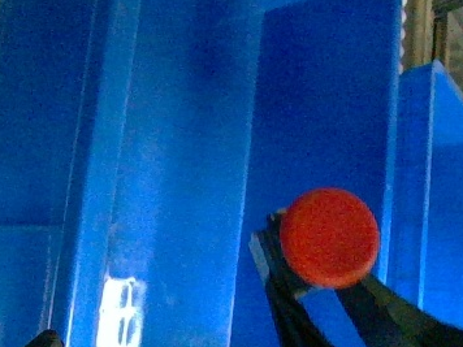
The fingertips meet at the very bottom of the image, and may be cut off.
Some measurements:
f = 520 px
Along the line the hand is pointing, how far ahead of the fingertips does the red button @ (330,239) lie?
9.0 cm

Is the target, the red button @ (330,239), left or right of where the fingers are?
right

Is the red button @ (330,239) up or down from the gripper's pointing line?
down

